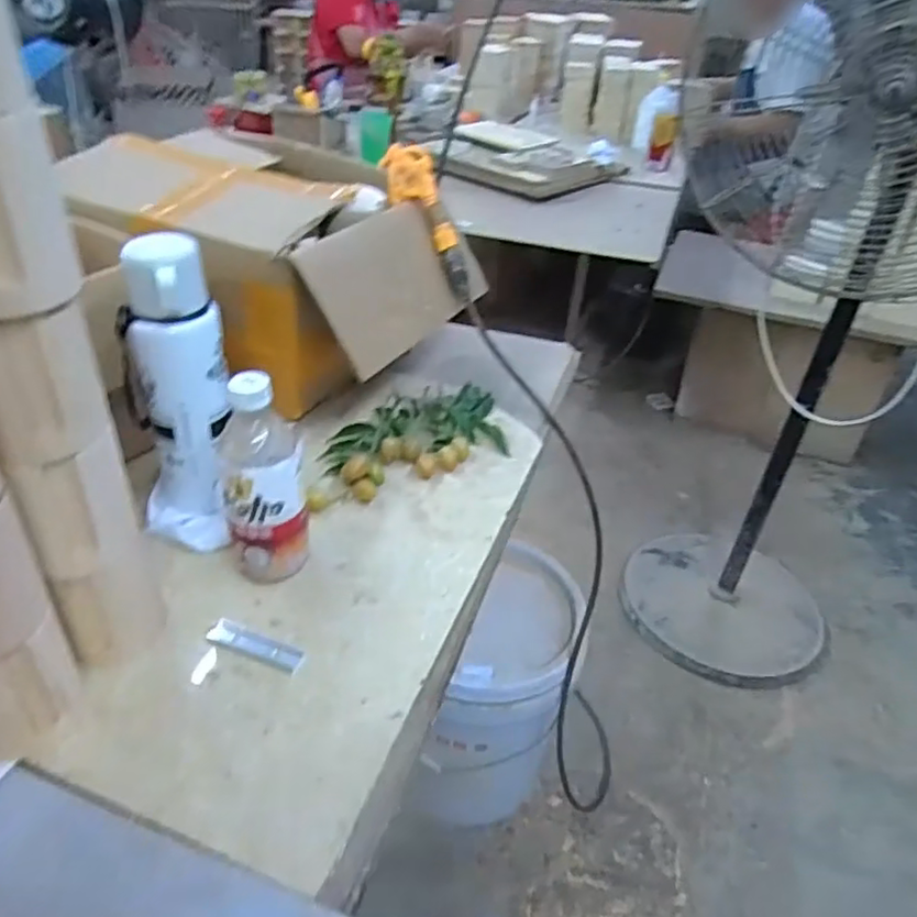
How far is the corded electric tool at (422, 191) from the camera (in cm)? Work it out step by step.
Opposite edges: (410, 144), (465, 307)
Actual size across the line of sight ≈ 20.8 cm
Apparent size = √((465 - 410)² + (307 - 144)²) = 172 px
Focal length ≈ 710 px
Distance from the camera = focal length × actual size / apparent size = 710 × 20.8 / 172 = 85.9 cm
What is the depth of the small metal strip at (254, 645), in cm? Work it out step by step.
Opposite edges: (210, 628), (300, 664)
Actual size across the line of sight ≈ 8.0 cm
Apparent size = √((300 - 210)² + (664 - 628)²) = 97 px
Distance from the camera = focal length × actual size / apparent size = 710 × 8.0 / 97 = 58.6 cm
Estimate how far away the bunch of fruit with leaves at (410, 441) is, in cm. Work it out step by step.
Opposite edges: (307, 497), (504, 431)
Actual size across the line of sight ≈ 23.0 cm
Apparent size = √((504 - 307)² + (497 - 431)²) = 208 px
Distance from the camera = focal length × actual size / apparent size = 710 × 23.0 / 208 = 78.5 cm
